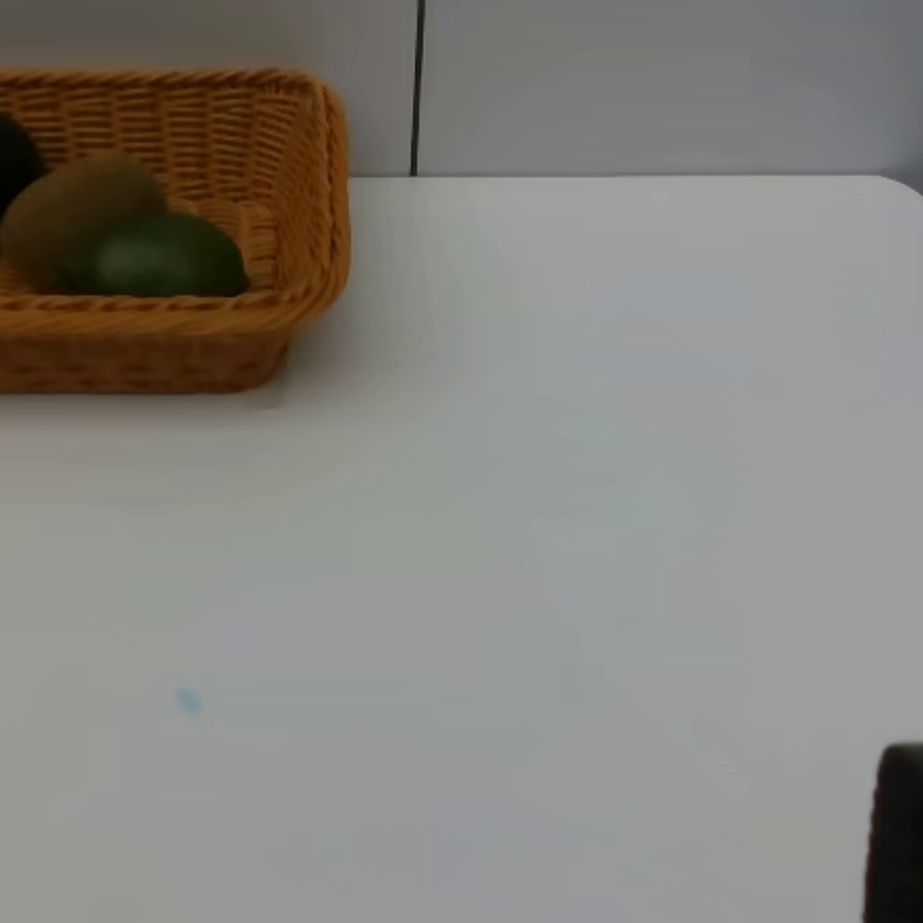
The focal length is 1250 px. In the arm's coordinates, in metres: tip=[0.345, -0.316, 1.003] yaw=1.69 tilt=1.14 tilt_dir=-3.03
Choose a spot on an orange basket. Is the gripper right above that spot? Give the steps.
Orange basket: at (5, 343)
Spot straight below the gripper: below the image
Error right in the image ≈ -0.130 m
Error up in the image ≈ 0.339 m
Image right, in the arm's axes = (cos(yaw), sin(yaw)) = (cos(1.69), sin(1.69)) = (-0.119, 0.993)
Image up, in the arm's axes = (-sin(yaw), cos(yaw)) = (-0.993, -0.119)
Move = error right × image right + error up × image up = -0.130 × (-0.119, 0.993) + 0.339 × (-0.993, -0.119) = (-0.321, -0.169) m
Target = tip + move = (0.345, -0.316) + (-0.321, -0.169) = (0.024, -0.485) m
Distance to move = √((-0.321)² + (-0.169)²) = 0.363 m
Lined up (within 0.02 m)? 0.363 ≥ 0.02, so no
